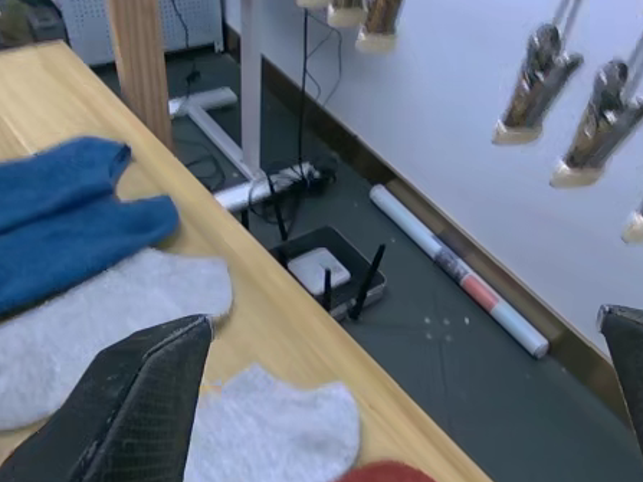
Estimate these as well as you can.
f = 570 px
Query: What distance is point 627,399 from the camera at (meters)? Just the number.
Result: 0.096
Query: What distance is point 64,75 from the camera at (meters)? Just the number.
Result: 0.708
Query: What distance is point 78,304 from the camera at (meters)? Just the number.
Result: 0.443
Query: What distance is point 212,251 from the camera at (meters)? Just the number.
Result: 0.511
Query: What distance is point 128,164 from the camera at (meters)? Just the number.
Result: 0.585
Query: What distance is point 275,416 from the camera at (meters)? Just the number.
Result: 0.388
